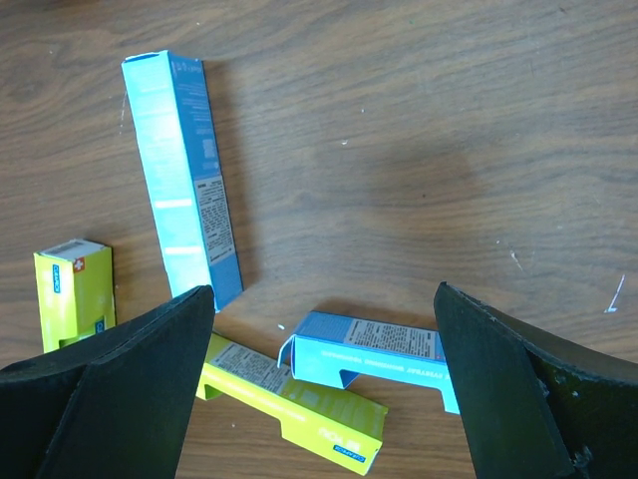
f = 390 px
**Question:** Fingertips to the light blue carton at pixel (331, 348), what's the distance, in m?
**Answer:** Something like 0.100 m.

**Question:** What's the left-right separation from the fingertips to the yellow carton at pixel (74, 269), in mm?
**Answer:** It comes to 180 mm left.

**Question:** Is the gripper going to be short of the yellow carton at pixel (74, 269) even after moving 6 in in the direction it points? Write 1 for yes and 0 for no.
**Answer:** 0

